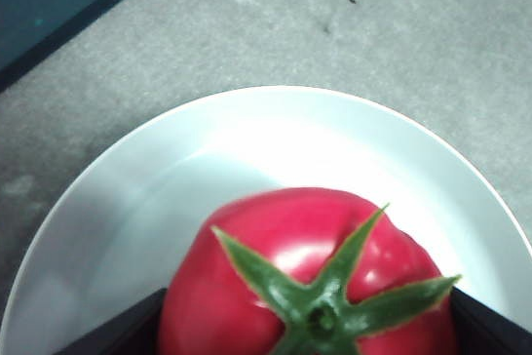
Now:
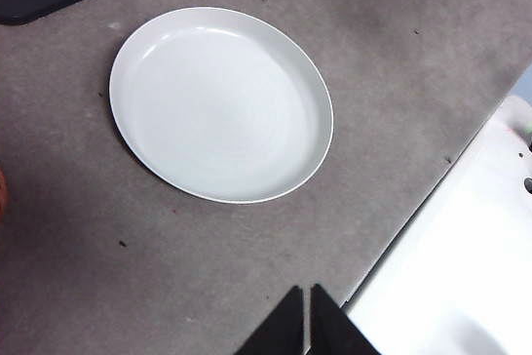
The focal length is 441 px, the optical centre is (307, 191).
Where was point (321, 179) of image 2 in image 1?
out of view
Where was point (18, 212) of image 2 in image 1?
out of view
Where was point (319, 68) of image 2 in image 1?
[467, 155]
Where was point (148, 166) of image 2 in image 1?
out of view
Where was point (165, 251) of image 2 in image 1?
out of view
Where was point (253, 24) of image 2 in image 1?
[323, 104]
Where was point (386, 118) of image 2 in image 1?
out of view
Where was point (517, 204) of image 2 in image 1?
out of view
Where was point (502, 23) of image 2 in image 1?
out of view
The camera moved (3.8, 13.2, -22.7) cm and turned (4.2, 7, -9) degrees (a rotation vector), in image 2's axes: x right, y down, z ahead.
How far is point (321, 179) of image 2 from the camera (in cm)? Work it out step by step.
Match in image 1: out of view, so can't triangulate
Estimated depth ≈ 39.7 cm
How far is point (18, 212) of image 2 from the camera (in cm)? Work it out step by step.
Match in image 1: out of view, so can't triangulate
Estimated depth ≈ 30.1 cm
